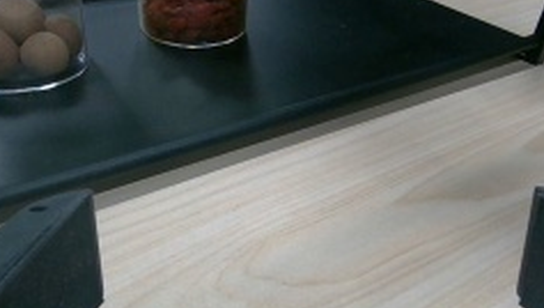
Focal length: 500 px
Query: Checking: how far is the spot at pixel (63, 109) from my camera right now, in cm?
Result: 22.6 centimeters
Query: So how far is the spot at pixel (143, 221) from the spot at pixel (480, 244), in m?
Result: 0.125 meters
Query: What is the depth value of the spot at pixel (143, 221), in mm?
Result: 182 millimeters
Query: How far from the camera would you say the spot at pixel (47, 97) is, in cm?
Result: 23.4 centimeters
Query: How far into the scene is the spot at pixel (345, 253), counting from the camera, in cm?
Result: 17.6 centimeters
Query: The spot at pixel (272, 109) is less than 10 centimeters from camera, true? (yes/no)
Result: no
